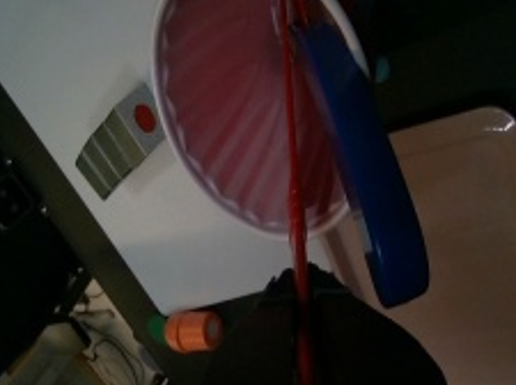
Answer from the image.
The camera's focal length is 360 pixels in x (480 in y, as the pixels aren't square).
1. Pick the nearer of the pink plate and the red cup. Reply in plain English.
Pretty sure it's the red cup.
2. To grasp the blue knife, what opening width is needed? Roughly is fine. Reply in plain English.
Looks like 16 millimeters.
